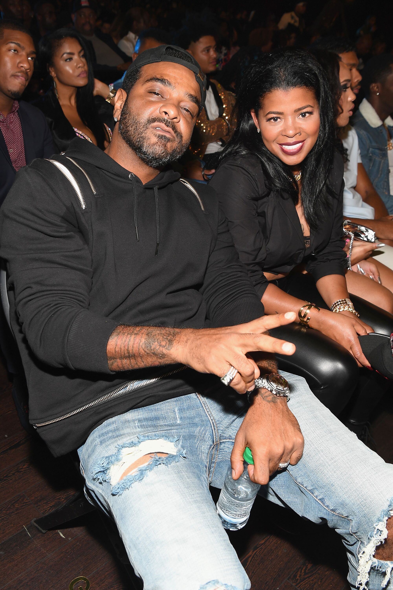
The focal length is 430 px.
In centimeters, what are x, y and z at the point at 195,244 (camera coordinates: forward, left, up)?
(131, 0, 15)

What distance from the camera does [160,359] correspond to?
0.97m

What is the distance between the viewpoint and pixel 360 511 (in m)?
1.00

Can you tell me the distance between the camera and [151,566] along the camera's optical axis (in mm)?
824

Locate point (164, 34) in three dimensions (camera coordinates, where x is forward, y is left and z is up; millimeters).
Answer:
(3605, 270, 2172)

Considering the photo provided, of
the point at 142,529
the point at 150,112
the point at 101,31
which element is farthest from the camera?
the point at 101,31

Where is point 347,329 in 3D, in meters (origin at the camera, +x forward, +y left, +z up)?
(1.54, -0.54, -0.12)

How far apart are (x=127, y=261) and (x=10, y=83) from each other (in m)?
1.90

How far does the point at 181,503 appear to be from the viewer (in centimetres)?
89

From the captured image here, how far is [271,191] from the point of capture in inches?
65.6

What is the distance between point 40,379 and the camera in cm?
108

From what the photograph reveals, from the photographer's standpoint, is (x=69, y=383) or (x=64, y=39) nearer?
(x=69, y=383)

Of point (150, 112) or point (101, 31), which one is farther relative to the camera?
point (101, 31)

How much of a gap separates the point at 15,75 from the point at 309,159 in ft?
5.91

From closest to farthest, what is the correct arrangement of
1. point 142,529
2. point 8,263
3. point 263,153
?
1. point 142,529
2. point 8,263
3. point 263,153

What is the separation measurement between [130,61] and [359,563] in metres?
4.95

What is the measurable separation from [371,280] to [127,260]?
129 cm

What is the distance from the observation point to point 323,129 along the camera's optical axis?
1.73m

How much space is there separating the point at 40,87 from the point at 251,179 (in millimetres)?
2547

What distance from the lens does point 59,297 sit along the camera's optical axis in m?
1.02

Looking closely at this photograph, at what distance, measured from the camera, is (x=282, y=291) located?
5.38ft

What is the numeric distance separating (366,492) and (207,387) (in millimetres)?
477
